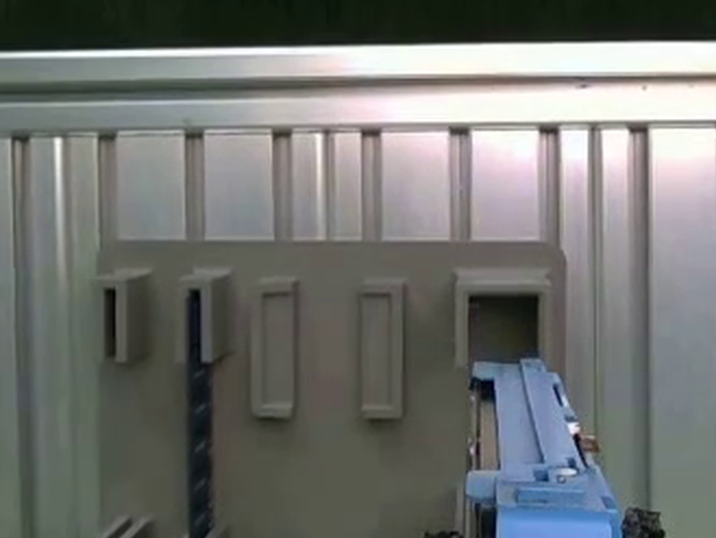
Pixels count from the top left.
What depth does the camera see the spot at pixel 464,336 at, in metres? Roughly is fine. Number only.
0.34

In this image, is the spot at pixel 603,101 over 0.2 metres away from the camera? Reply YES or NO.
YES.

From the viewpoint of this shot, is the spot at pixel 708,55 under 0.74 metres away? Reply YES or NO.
YES.

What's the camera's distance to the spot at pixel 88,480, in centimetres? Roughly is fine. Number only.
42

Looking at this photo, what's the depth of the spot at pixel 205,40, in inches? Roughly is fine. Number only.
49

